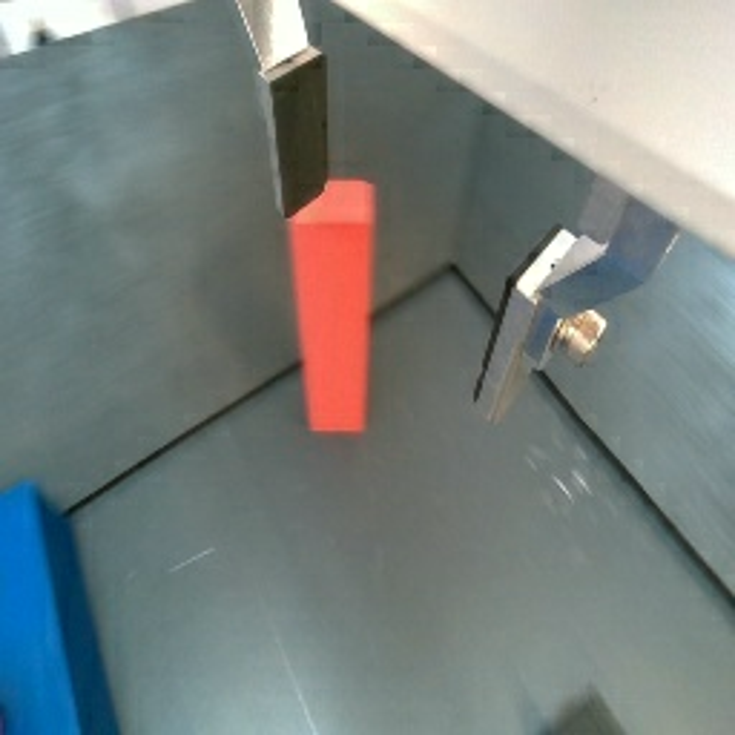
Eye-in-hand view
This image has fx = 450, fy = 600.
[request] Say the depth of point column 30, row 119.
[reply] Approx. 0.275m.
[request] Pick the nearer of point column 213, row 55 and point column 446, row 87.
[reply] Point column 213, row 55.
[request] Is it more than 0.4m from the camera to point column 81, row 159? (Y/N)
[reply] N.
[request] Distance of point column 213, row 55 relative to point column 248, row 561?
[reply] Approx. 0.262m.
[request] What is the distance between the camera and point column 248, row 561?
[reply] Approx. 0.297m.
